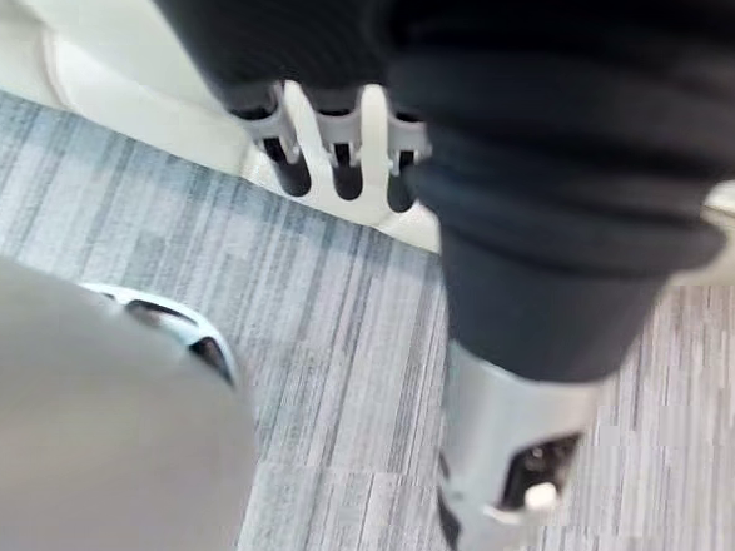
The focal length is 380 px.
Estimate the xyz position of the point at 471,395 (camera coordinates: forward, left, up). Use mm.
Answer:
(69, -19, -22)

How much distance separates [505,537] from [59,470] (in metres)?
0.17

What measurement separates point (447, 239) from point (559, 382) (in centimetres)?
3.1

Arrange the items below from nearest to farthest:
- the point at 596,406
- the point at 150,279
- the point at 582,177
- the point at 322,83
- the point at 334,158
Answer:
the point at 582,177 → the point at 322,83 → the point at 334,158 → the point at 150,279 → the point at 596,406

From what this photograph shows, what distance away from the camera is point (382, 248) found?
0.67 m

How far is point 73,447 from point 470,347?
18.0cm

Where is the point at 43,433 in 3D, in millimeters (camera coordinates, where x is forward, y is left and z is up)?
(153, 127, -62)

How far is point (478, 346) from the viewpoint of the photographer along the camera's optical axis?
6.6 cm

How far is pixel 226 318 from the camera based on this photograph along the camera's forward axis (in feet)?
1.83

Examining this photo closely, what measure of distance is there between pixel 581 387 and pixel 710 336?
124.7 cm

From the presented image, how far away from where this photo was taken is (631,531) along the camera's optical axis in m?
0.80

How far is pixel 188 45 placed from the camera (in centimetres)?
6.6

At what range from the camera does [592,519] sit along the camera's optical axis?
77.4cm

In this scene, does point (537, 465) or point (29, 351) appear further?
point (29, 351)

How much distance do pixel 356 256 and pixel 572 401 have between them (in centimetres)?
58.8

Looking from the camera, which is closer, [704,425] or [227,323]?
[227,323]

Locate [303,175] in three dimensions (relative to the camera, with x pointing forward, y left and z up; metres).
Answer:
(0.160, 0.027, 0.042)

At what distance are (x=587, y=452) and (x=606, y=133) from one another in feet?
3.16

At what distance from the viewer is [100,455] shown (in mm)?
174

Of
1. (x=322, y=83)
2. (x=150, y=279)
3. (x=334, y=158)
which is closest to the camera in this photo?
(x=322, y=83)

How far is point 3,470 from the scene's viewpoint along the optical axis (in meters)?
0.13

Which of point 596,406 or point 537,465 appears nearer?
point 537,465

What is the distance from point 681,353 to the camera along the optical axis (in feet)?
2.97
